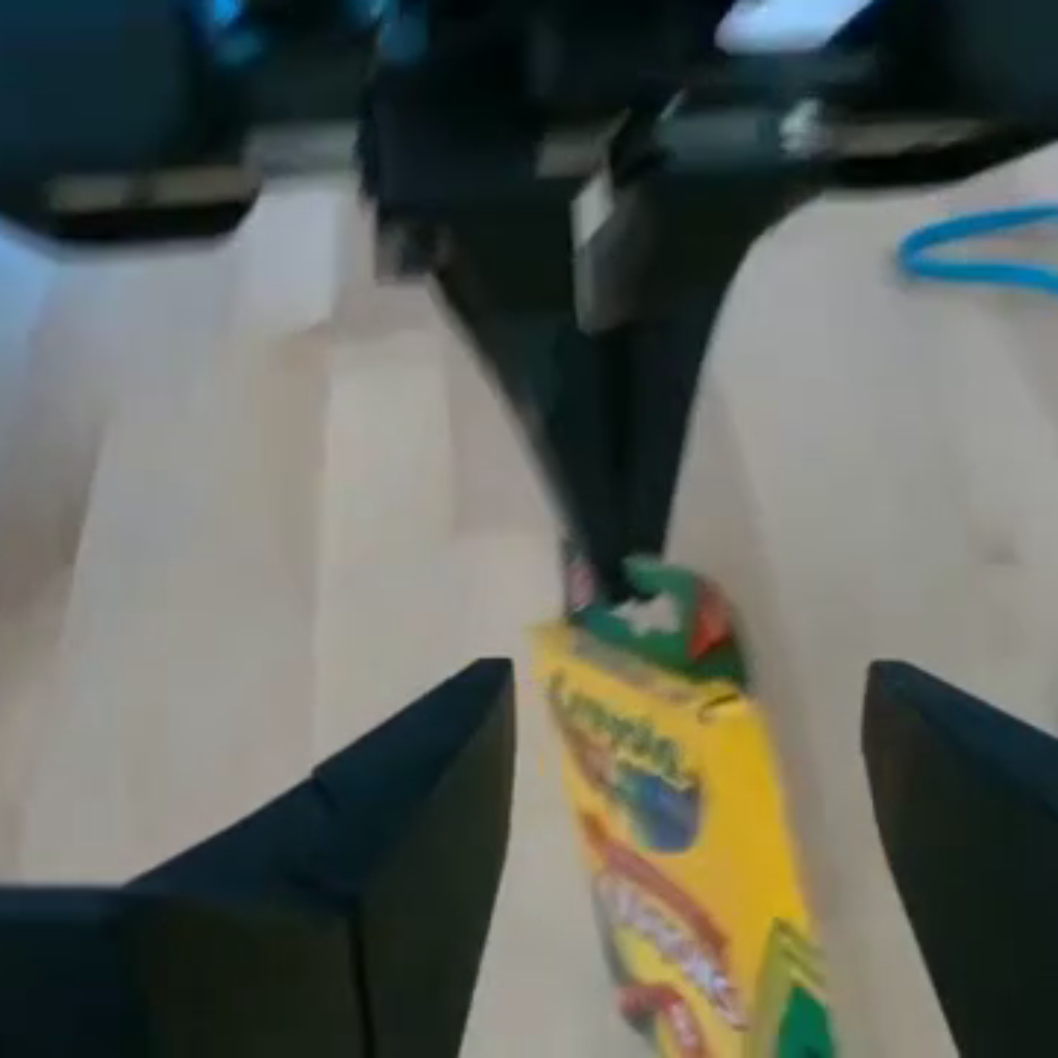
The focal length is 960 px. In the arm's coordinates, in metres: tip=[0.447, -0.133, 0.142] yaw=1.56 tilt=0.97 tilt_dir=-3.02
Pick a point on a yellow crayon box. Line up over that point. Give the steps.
Yellow crayon box: pixel (671, 768)
Spot straight below the gripper: (724, 830)
Gap right in the picture ≈ -0.008 m
Gap up in the picture ≈ 0.011 m
Picture right, in the arm's axes = (cos(yaw), sin(yaw)) = (cos(1.56), sin(1.56)) = (0.011, 1.000)
Picture up, in the arm's axes = (-sin(yaw), cos(yaw)) = (-1.000, 0.011)
Move = gap right × picture right + gap up × picture up = -0.008 × (0.011, 1.000) + 0.011 × (-1.000, 0.011) = (-0.011, -0.008) m
New position = tip + move = (0.447, -0.133) + (-0.011, -0.008) = (0.436, -0.141) m
Length of the move = √((-0.011)² + (-0.008)²) = 0.014 m
Lined up already (within 0.02 m)? 0.014 < 0.02, so yes
